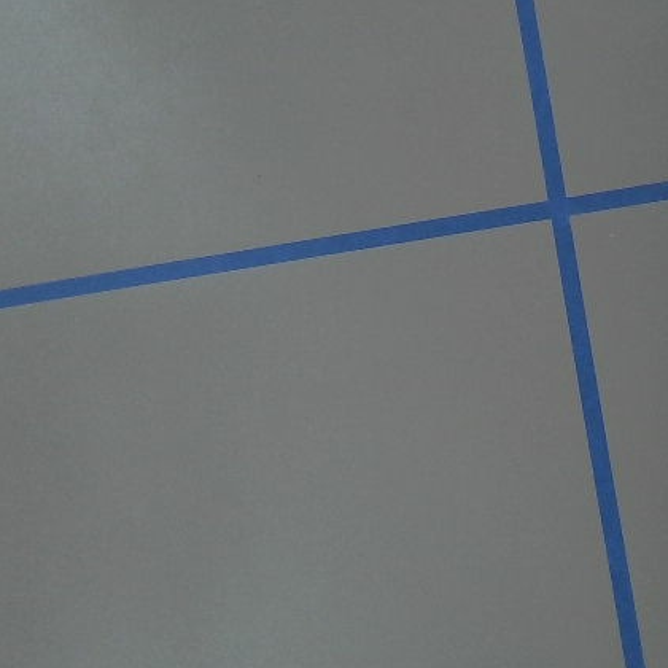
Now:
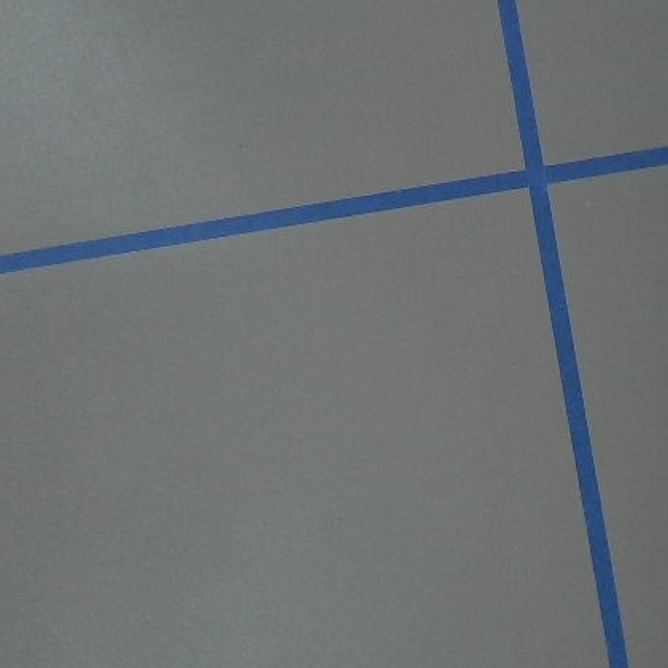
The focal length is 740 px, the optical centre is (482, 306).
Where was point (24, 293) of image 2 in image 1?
[41, 325]
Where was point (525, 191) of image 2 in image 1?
[548, 223]
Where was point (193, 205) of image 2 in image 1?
[211, 237]
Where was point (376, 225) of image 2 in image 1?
[396, 256]
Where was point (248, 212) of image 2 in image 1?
[267, 243]
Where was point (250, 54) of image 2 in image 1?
[268, 83]
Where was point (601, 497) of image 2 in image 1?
[625, 534]
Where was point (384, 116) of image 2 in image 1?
[404, 146]
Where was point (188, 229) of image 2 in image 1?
[206, 261]
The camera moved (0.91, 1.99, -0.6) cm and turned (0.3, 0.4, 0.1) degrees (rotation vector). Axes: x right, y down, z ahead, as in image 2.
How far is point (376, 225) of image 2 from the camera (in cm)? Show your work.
In image 1: (396, 256)
Lens distortion: small
Corrected for the turn = (396, 256) rotated by (-0.3, -0.4, -0.1) degrees = (391, 260)
Parallax in y = 260 − 225 = 35 px
Pixels from centre = 260 − 306 = -46 px
Depth = (focal length × move down − pixels from centre × move ahead) / parallax = (740 × 1.99 − (-46) × (-0.6)) / 35 = (1472.6 − 27.6) / 35 = 1445 / 35 = 41.3 cm
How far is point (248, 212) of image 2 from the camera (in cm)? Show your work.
In image 1: (267, 243)
Lens distortion: small
Corrected for the turn = (267, 243) rotated by (-0.3, -0.4, -0.1) degrees = (261, 247)
Parallax in y = 247 − 212 = 35 px
Pixels from centre = 247 − 306 = -59 px
Depth = (focal length × move down − pixels from centre × move ahead) / parallax = (740 × 1.99 − (-59) × (-0.6)) / 35 = (1472.6 − 35.4) / 35 = 1437.2 / 35 = 41.1 cm
